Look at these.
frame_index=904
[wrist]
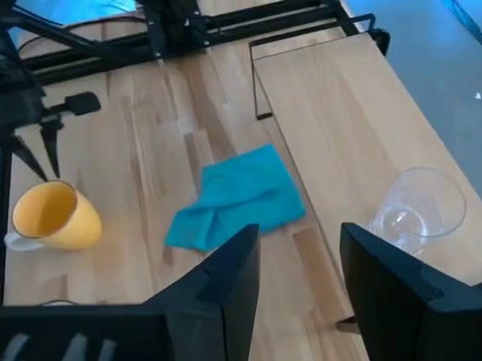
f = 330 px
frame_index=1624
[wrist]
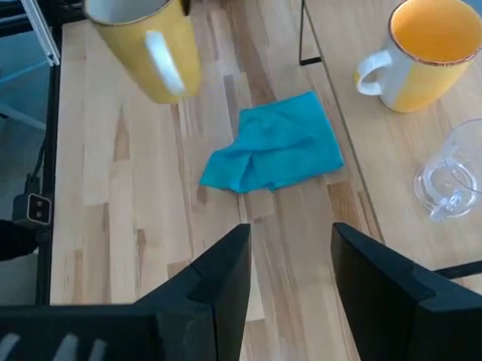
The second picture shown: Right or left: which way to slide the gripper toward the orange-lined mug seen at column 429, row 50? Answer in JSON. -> {"value": "right"}
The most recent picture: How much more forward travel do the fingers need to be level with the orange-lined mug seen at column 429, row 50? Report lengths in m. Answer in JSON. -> {"value_m": 0.268}
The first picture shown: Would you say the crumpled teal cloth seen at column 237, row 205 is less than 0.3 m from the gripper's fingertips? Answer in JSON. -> {"value": false}
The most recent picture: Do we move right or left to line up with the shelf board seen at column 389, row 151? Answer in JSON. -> {"value": "right"}
